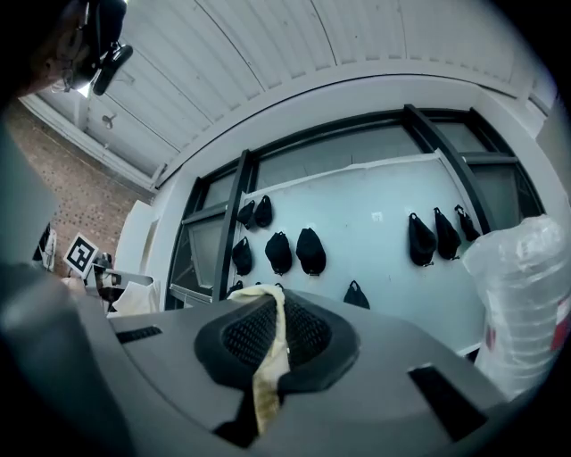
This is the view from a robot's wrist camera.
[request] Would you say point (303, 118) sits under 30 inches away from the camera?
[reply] no
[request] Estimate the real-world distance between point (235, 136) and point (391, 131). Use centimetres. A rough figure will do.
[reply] 151 centimetres
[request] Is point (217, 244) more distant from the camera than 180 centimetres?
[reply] no
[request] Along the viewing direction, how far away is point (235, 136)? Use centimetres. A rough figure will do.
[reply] 121 centimetres
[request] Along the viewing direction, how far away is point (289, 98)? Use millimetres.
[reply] 940 millimetres
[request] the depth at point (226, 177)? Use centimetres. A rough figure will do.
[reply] 169 centimetres
